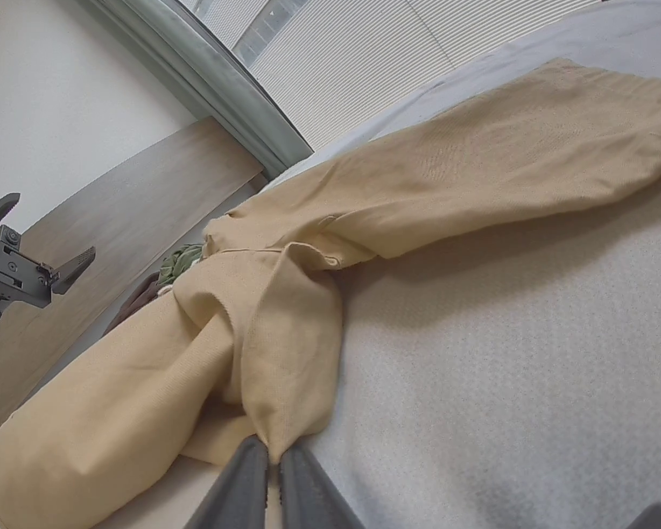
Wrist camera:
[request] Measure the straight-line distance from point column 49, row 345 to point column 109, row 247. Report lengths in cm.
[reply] 38.5
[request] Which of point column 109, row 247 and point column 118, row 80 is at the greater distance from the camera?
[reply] point column 118, row 80
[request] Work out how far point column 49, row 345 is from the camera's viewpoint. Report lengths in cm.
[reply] 54.3
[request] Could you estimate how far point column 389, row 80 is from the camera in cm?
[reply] 101.4
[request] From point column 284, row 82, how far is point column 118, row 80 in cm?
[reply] 81.3
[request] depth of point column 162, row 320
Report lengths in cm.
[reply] 11.9
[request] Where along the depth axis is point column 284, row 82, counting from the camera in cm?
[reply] 116.1
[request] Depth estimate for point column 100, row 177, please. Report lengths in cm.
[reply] 79.2
